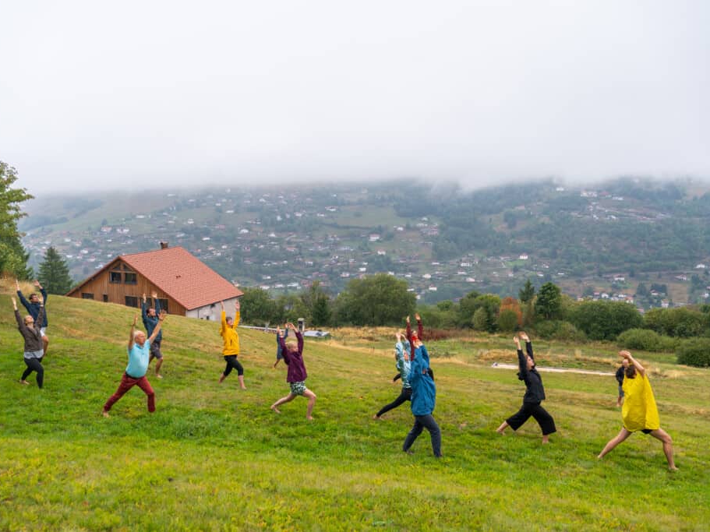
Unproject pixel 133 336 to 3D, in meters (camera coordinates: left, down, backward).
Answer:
(5.40, 1.71, -12.18)

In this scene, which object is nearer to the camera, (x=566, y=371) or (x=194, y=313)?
(x=566, y=371)

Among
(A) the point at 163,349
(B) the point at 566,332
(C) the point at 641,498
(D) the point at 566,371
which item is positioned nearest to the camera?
(C) the point at 641,498

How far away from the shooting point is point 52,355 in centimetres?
1790

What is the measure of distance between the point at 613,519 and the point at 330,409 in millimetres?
7723

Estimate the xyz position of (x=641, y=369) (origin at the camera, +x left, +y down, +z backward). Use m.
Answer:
(-6.54, 2.37, -11.55)

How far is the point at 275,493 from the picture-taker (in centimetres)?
896

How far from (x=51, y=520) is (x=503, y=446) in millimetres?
10033

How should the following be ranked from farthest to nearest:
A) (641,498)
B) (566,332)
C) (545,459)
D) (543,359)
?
(566,332) → (543,359) → (545,459) → (641,498)

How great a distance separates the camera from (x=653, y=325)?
255 feet

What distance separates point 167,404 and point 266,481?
591 cm

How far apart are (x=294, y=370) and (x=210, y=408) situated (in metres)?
3.01

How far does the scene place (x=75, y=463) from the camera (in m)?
9.56

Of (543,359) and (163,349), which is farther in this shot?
(543,359)

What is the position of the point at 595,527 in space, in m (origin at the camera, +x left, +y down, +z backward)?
(-4.11, 4.49, -8.65)

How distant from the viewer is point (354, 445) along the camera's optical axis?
41.0 feet

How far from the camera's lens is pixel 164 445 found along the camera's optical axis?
11.5 meters

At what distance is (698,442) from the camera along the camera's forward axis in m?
14.4

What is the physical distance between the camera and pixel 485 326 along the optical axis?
79904mm

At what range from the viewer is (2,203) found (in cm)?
2467

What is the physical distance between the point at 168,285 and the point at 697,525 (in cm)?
5380

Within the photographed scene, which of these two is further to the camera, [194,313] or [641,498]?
[194,313]

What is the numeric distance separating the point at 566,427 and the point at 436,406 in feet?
12.3
